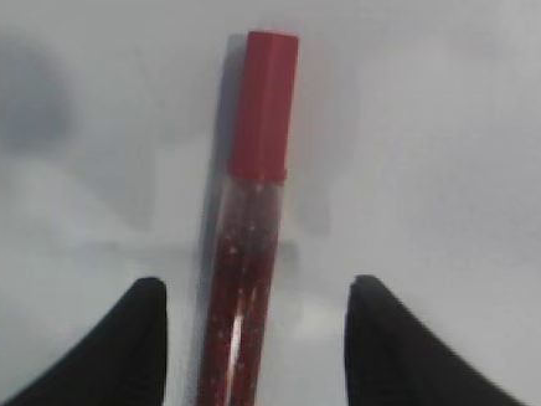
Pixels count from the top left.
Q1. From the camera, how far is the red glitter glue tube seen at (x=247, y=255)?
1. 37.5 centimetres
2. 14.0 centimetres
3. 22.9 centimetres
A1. 2

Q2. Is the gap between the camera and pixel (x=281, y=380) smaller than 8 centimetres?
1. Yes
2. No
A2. 2

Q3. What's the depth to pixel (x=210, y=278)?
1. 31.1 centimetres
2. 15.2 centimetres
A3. 2

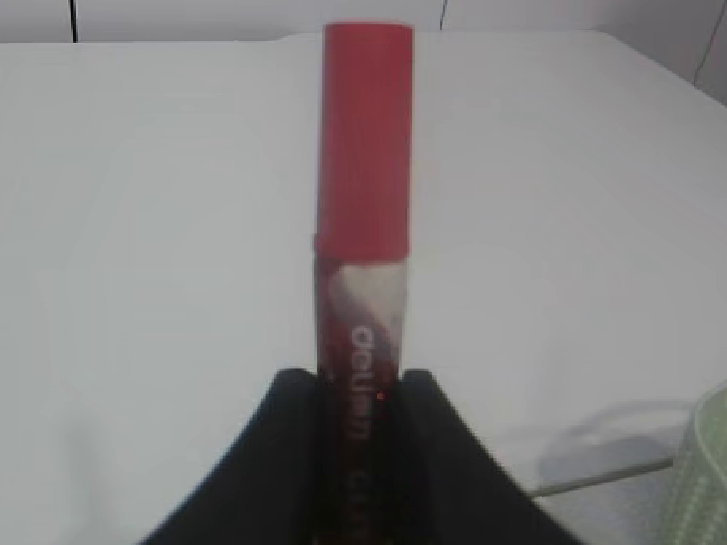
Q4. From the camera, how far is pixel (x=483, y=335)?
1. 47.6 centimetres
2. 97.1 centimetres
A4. 1

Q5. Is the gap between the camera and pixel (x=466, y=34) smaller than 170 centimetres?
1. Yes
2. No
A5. 1

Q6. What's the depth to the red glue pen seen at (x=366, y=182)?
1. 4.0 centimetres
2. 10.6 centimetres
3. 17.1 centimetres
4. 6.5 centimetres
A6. 2

